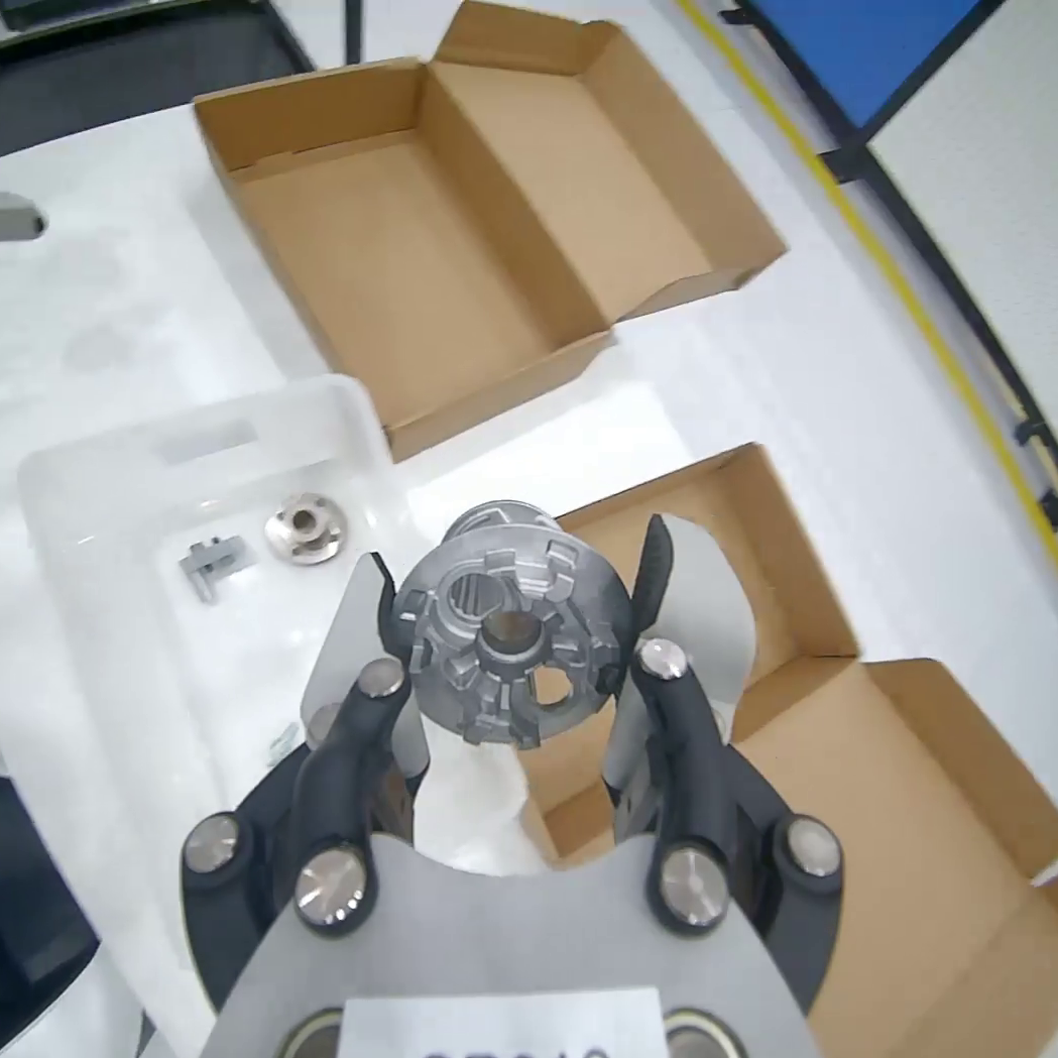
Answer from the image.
Question: Which is the smaller object in reality, the toothed metal hub or the bolt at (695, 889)?
Answer: the bolt

Question: What should the robot do to move the bolt at (695, 889) to where the box at (462, 220) is? Give the distances along the camera's left/right, up/down and forward/back. Report lengths in cm.
Answer: 9.0 cm left / 34.4 cm up / 40.6 cm forward

Question: In the frame, is the bolt to the right or to the left of the toothed metal hub?
Answer: right

Question: Suppose the toothed metal hub doesn't move. Would the box at (462, 220) have to travel farther from the camera or closer to the camera to reach it?
Answer: closer

Question: To place the box at (462, 220) at the toothed metal hub, would a person move it down or up in the picture?
Answer: down

